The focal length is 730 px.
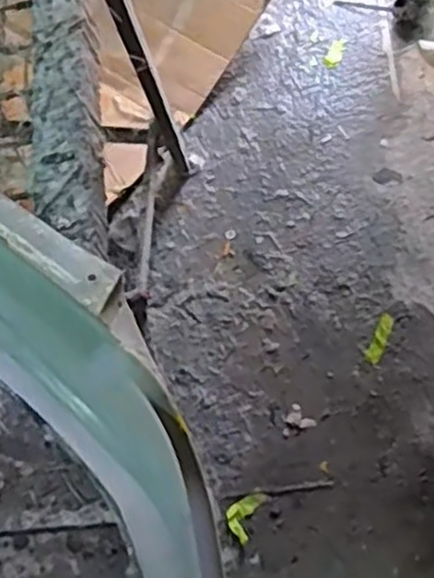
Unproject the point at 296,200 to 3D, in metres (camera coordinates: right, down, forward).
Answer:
(0.165, -0.186, 1.500)

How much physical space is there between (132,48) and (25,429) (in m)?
0.84

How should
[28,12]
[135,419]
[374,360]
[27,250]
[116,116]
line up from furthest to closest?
[116,116] → [374,360] → [28,12] → [27,250] → [135,419]

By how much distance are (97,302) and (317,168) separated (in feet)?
3.46

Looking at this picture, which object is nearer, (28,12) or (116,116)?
(28,12)

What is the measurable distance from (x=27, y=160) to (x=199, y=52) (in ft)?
3.52

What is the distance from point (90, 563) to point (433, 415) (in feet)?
2.06

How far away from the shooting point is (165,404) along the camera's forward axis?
1.780ft

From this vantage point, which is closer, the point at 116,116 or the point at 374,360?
the point at 374,360

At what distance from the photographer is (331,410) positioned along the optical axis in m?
1.33

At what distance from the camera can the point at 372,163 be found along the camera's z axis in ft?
4.97

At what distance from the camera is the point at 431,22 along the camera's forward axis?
1593mm

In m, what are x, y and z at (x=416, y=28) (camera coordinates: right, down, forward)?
(0.461, -0.604, 1.608)

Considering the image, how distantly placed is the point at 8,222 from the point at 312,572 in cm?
89.5

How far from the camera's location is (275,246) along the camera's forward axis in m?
1.47

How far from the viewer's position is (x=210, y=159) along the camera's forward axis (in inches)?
61.04

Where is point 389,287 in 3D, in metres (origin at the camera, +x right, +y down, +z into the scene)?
(0.337, -0.004, 1.409)

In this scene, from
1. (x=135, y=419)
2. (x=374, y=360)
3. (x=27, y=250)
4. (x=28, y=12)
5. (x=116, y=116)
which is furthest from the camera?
(x=116, y=116)

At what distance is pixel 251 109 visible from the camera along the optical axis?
160.3 centimetres

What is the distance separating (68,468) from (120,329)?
0.85 meters

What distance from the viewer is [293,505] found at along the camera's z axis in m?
1.29

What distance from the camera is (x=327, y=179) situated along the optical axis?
4.964ft

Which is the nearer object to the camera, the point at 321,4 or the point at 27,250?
the point at 27,250
